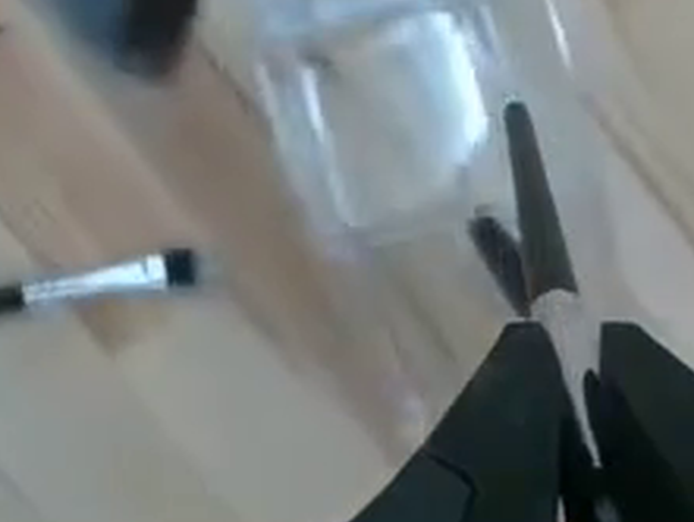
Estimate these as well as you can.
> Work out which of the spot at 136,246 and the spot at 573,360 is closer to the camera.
the spot at 573,360
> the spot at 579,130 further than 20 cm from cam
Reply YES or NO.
YES
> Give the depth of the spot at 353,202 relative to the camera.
29.9 cm
